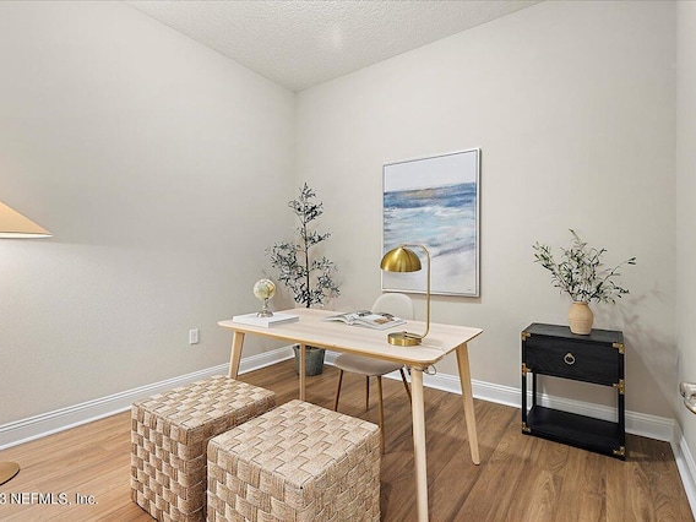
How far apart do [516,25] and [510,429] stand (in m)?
2.82

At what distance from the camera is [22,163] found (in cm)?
219

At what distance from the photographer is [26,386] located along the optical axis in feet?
7.22

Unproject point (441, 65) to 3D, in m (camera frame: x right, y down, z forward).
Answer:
(0.77, -1.61, 2.97)

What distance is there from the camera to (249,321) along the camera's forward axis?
2127mm

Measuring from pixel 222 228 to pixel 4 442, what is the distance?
1.98m

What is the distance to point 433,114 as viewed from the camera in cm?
301

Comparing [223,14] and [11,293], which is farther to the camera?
[223,14]

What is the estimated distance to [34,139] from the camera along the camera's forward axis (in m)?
2.23

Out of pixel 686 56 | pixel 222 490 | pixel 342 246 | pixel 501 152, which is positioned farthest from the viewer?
pixel 342 246

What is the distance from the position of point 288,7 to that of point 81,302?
2.52 m

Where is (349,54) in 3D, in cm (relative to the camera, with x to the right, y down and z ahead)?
(2, -185, 324)

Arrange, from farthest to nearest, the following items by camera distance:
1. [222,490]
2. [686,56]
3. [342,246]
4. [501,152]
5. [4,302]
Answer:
1. [342,246]
2. [501,152]
3. [4,302]
4. [686,56]
5. [222,490]

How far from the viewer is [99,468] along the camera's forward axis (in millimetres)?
1927

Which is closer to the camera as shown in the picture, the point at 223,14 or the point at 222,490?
the point at 222,490

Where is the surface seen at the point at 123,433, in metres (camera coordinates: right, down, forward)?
(-1.42, 1.09, 2.31)

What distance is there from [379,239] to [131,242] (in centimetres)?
200

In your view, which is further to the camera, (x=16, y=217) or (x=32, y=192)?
(x=32, y=192)

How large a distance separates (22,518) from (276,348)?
7.55ft

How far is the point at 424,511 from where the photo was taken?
1425mm

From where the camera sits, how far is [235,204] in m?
3.40

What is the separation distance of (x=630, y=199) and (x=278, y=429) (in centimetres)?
240

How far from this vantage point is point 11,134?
2.15 metres
